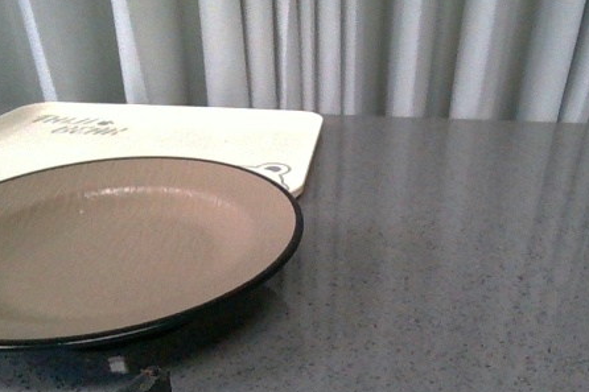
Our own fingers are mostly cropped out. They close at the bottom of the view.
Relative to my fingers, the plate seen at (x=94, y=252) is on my left.
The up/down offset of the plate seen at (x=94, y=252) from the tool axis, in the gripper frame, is 9 cm down.
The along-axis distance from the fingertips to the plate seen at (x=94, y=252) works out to 21 cm.
